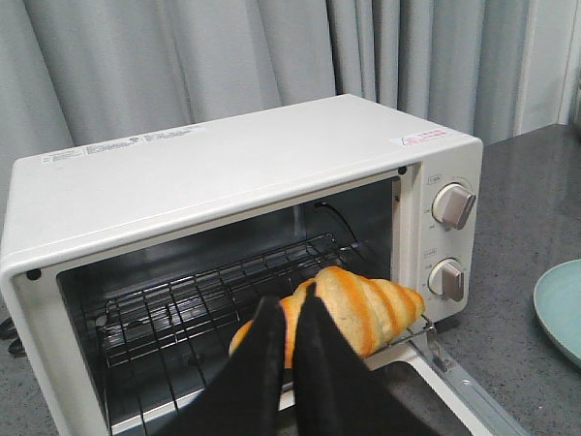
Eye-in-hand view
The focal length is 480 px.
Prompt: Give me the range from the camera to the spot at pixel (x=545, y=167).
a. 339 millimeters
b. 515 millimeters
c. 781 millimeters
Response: c

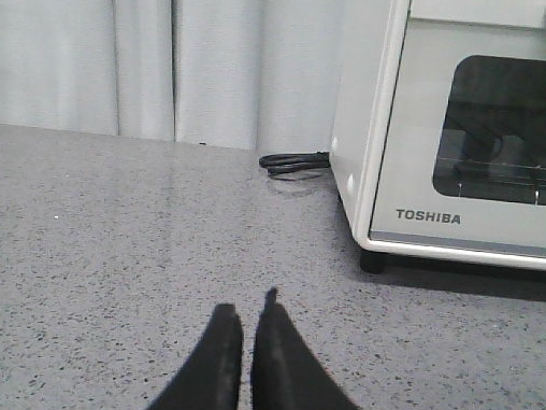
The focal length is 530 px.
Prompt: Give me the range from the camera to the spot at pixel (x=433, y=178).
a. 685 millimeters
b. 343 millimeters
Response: b

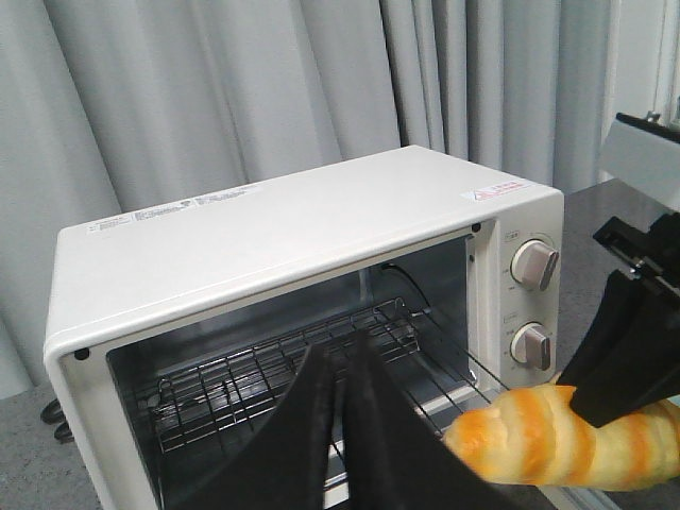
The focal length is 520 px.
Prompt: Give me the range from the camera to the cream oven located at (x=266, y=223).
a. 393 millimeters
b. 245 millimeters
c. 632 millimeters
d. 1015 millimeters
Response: a

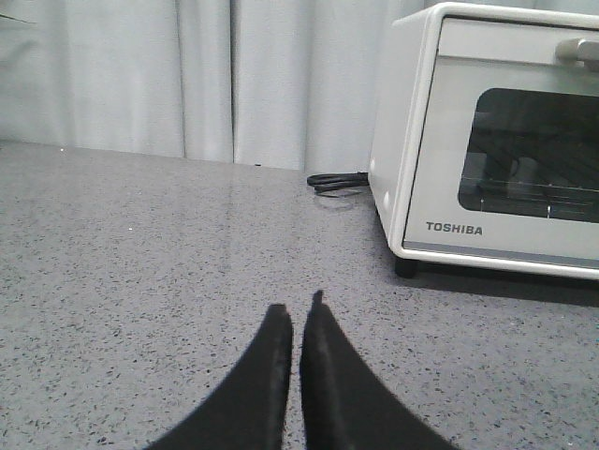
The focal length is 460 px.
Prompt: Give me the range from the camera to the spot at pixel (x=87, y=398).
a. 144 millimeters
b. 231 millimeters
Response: b

